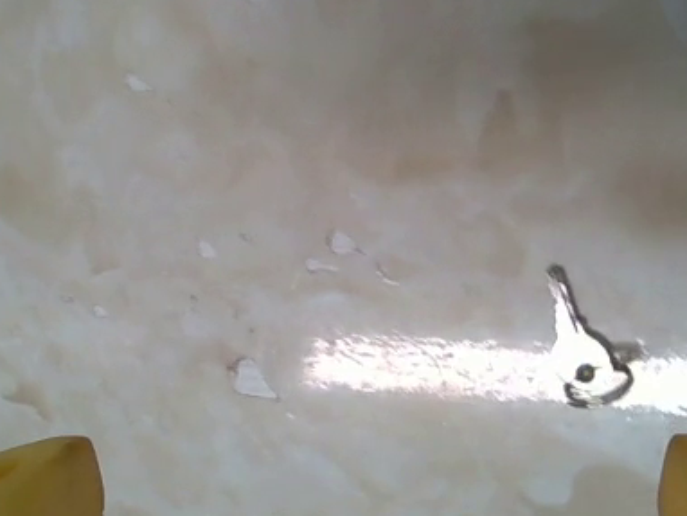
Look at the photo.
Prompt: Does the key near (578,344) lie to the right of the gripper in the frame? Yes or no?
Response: Yes.

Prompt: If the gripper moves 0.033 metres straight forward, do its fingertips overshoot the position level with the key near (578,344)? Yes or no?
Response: No.

